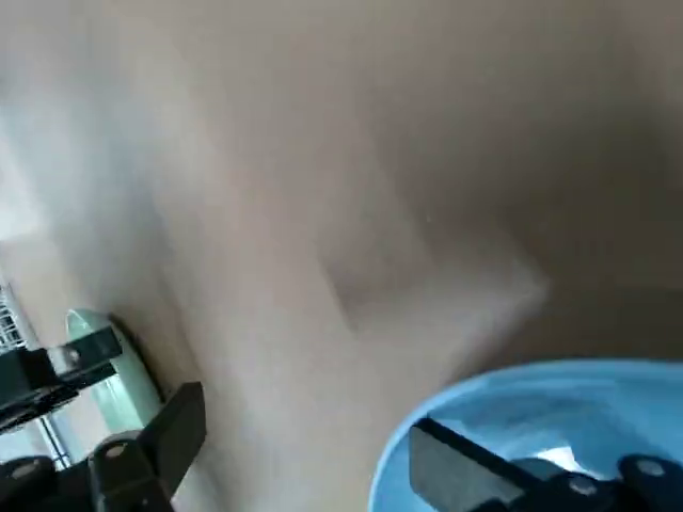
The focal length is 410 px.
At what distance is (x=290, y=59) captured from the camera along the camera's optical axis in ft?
0.445

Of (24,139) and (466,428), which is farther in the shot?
(24,139)

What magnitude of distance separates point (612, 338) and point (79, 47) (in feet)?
1.018

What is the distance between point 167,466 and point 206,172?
0.129 m

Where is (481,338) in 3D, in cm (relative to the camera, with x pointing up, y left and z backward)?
(-2.3, -4.0, -11.9)

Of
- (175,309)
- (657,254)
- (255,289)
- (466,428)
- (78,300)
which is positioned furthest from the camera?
(78,300)

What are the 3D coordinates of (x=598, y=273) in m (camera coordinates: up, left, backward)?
(-0.004, -0.057, -0.092)

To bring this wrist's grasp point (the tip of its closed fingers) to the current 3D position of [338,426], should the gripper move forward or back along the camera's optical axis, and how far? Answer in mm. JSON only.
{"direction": "forward", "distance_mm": 28}

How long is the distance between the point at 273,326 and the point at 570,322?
0.131 metres

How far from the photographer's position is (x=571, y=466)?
0.113 metres

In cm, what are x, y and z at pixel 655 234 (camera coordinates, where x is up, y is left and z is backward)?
(0.5, -6.3, -8.3)

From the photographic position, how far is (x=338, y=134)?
0.433 feet

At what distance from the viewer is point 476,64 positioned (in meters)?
0.096

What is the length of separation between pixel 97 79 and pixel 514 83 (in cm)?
25.2

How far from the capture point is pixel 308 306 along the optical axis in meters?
0.171

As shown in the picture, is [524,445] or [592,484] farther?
[524,445]

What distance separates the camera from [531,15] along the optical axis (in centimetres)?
8.6

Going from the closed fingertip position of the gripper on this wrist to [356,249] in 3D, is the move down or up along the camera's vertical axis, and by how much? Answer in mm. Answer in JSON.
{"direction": "up", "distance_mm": 58}

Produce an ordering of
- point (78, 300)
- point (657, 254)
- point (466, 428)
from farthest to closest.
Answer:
point (78, 300), point (466, 428), point (657, 254)

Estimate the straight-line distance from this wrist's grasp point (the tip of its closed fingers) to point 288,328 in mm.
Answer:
42

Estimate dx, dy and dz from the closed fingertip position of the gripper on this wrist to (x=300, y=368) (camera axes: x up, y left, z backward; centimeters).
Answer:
(0.3, 1.1, -3.5)

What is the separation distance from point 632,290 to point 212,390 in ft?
0.825

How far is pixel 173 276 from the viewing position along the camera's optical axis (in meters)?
0.261

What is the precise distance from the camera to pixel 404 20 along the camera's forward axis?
105mm

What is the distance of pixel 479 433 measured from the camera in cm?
12.8

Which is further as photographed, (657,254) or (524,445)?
(524,445)
